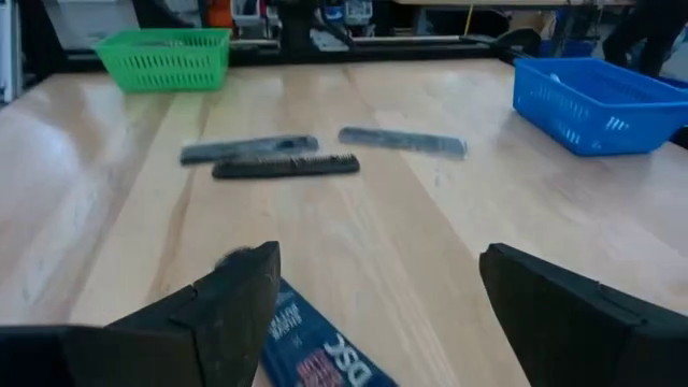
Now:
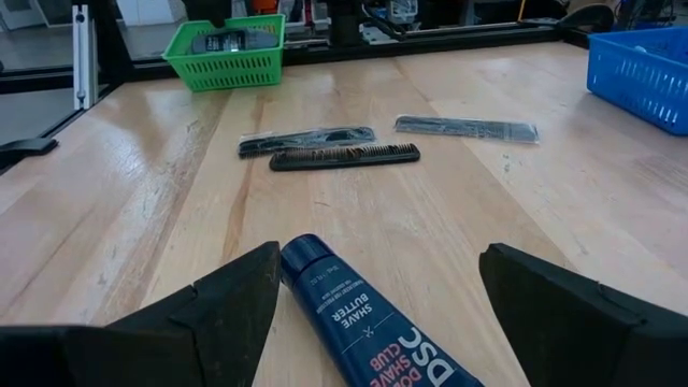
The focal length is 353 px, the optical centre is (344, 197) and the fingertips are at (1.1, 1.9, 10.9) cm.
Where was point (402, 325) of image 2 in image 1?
[328, 333]
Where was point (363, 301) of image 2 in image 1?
[293, 312]
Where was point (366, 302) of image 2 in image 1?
[295, 313]
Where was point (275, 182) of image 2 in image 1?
[217, 190]
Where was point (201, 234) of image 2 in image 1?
[137, 245]
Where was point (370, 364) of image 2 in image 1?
[296, 369]
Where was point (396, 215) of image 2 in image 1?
[333, 226]
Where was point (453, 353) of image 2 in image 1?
[373, 357]
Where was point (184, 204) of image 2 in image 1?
[121, 212]
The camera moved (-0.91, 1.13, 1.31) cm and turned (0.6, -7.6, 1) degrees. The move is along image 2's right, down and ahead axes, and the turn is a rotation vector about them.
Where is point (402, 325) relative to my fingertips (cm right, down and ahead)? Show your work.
Match in image 1: (328, 333)
Lens distortion: small
Without the rotation = (328, 333) rotated by (-0.6, 7.6, -1) degrees = (377, 338)
Disparity in x = 377 - 402 = -25 px
Pixels from centre = 377 - 344 = 33 px
Depth = (focal length · move right - pixels from centre · move ahead) / disparity = (353 · (-0.91) - 33 · 1.31) / (-25) = (-321.23 - 43.23) / (-25) = -364.46 / (-25) = 14.6 cm
Right of the camera = (x - centre x) · depth / focal length = (402 - 344) · 14.6 / 353 = 2.4 cm
Down from the camera = (y - centre y) · depth / focal length = (325 - 197) · 14.6 / 353 = 5.3 cm
From the fingertips = (right, down, depth) - fingertips = (2.4, 5.3, 14.6) - (1.1, 1.9, 10.9) = (1.3, 3.4, 3.7) cm
Would the fingertips close on that exact spot? no
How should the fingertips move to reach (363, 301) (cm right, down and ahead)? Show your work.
Match in image 1: (293, 312)
Lens distortion: small
Without the rotation = (293, 312) rotated by (-0.6, 7.6, -1) degrees = (342, 315)
Disparity in x = 342 - 363 = -21 px
Pixels from centre = 342 - 344 = -2 px
Depth = (focal length · move right - pixels from centre · move ahead) / disparity = (353 · (-0.91) - (-2) · 1.31) / (-21) = (-321.23 - (-2.62)) / (-21) = -318.61 / (-21) = 15.2 cm
Right of the camera = (x - centre x) · depth / focal length = (363 - 344) · 15.2 / 353 = 0.8 cm
Down from the camera = (y - centre y) · depth / focal length = (301 - 197) · 15.2 / 353 = 4.5 cm
From the fingertips = (right, down, depth) - fingertips = (0.8, 4.5, 15.2) - (1.1, 1.9, 10.9) = (-0.3, 2.6, 4.3) cm
Would the fingertips close on that exact spot? no
